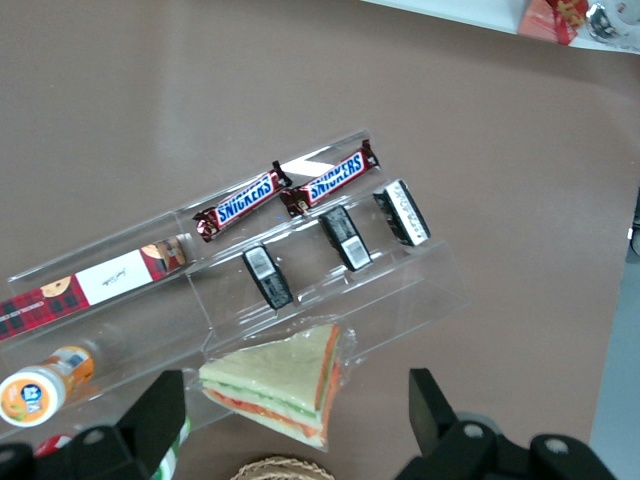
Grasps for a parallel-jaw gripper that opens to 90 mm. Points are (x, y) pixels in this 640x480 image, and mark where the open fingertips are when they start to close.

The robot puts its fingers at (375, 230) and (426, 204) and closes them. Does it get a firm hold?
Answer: Yes

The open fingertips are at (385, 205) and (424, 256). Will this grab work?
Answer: No

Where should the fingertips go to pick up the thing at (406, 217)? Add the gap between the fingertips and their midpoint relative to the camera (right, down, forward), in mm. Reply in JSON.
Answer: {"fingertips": [[386, 243], [412, 185]], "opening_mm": 75, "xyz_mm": [88, -31, 454]}

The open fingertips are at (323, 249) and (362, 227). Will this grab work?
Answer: Yes

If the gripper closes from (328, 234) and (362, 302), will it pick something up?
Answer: No

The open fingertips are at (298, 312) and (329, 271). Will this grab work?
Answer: No

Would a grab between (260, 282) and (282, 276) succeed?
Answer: No

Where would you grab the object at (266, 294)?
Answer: [[248, 286], [294, 272]]

